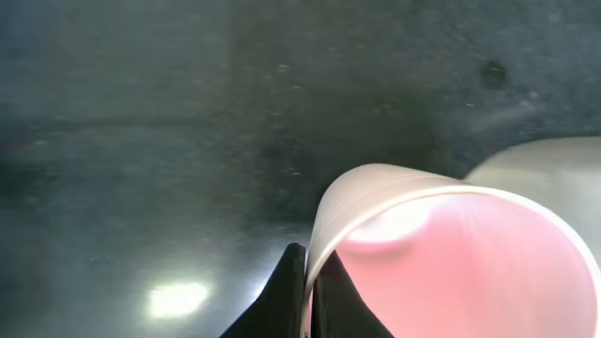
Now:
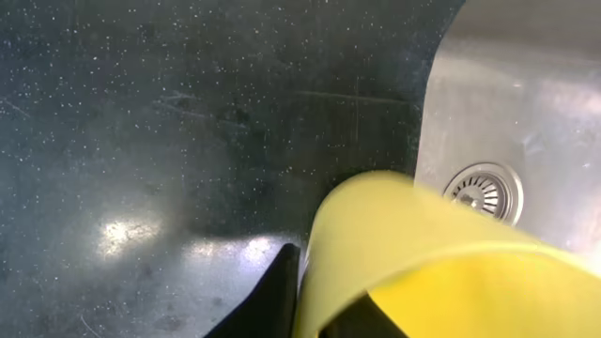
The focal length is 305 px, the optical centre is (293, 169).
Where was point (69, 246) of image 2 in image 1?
out of view
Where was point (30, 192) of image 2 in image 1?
out of view
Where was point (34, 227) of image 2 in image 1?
out of view
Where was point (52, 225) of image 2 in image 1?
out of view
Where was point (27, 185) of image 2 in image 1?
out of view
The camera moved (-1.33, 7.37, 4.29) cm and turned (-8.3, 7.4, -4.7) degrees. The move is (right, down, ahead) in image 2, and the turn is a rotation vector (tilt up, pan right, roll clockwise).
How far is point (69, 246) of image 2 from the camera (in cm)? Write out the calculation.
In image 1: out of view, so can't triangulate
Estimated depth ≈ 12.4 cm
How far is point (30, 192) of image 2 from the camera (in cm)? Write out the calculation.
In image 1: out of view, so can't triangulate
Estimated depth ≈ 11.7 cm
